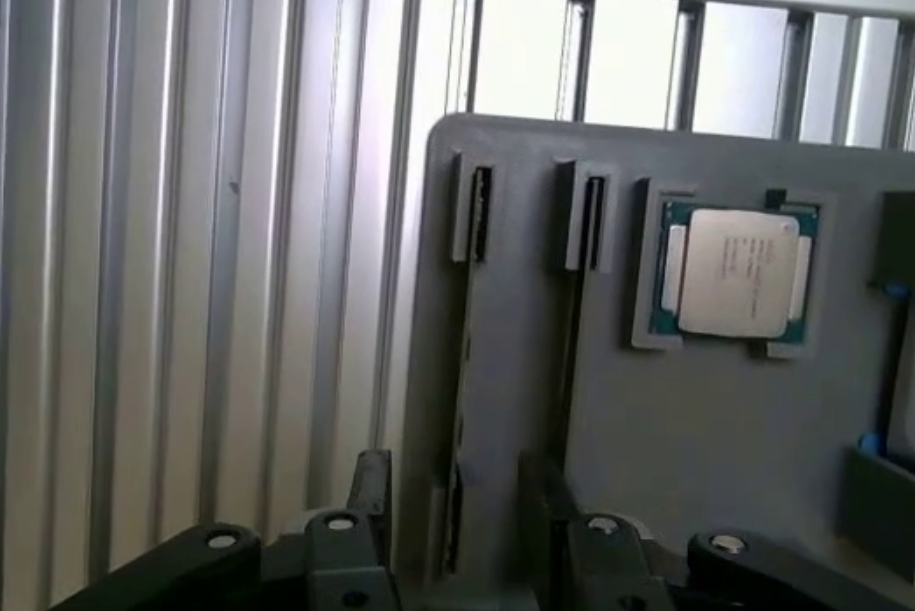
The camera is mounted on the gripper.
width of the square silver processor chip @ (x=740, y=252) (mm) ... 38
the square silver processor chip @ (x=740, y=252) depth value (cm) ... 22.8
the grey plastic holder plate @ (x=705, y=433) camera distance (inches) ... 9.7
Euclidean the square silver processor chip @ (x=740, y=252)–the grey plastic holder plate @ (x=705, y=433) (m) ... 0.067
